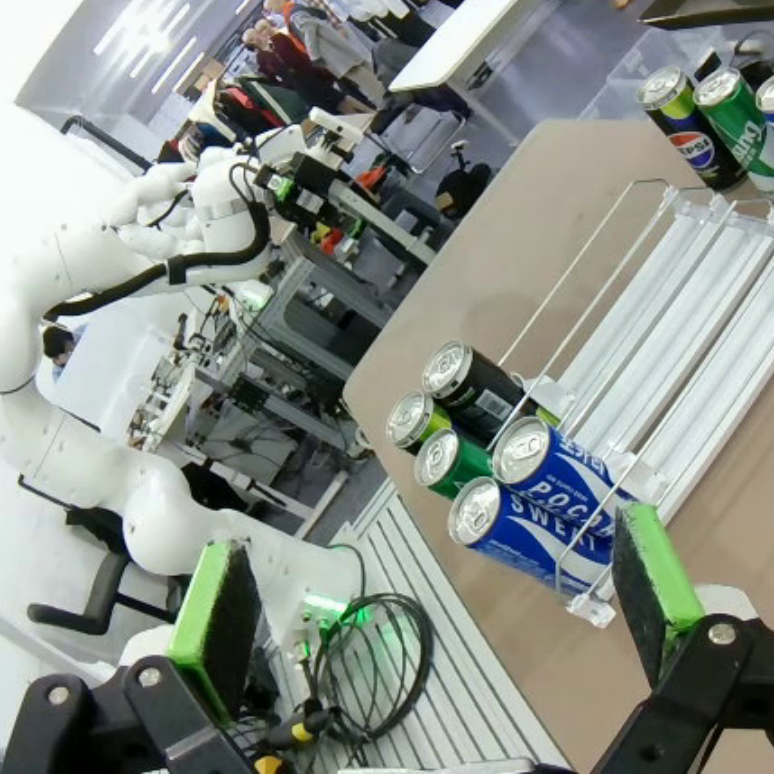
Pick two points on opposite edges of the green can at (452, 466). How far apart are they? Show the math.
Actual span: about 4.9 cm
Edge pixels: (437, 493), (468, 440)
Span in pixels = sqrt((468 - 437)^2 + (493 - 440)^2) = 61 px
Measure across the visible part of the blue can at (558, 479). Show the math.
Actual span: about 5.1 cm
Edge pixels: (543, 508), (578, 445)
Span in pixels = sqrt((578 - 543)^2 + (508 - 445)^2) = 72 px
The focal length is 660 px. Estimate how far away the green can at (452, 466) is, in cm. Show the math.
Distance from the camera = focal length * actual span / span in pixels = 660 * 4.9 / 61 = 53.0 cm
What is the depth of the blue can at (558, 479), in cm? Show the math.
Distance from the camera = focal length * actual span / span in pixels = 660 * 5.1 / 72 = 46.7 cm
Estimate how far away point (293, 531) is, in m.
3.009
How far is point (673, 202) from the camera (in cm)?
66.9
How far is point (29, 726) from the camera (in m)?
0.070
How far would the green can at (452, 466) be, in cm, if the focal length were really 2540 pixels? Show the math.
Distance from the camera = focal length * actual span / span in pixels = 2540 * 4.9 / 61 = 204.0 cm
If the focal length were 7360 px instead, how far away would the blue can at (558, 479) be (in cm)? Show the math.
Distance from the camera = focal length * actual span / span in pixels = 7360 * 5.1 / 72 = 521.3 cm
